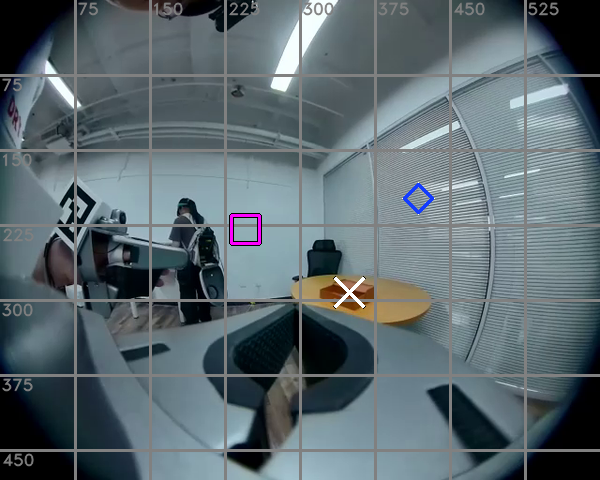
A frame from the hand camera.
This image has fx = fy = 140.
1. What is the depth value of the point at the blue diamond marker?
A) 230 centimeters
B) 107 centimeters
B) 107 centimeters
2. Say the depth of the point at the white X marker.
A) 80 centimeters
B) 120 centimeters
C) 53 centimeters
A) 80 centimeters
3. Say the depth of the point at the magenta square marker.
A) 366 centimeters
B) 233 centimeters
B) 233 centimeters
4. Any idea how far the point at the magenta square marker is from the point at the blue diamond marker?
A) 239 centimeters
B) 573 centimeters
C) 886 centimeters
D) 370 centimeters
A) 239 centimeters
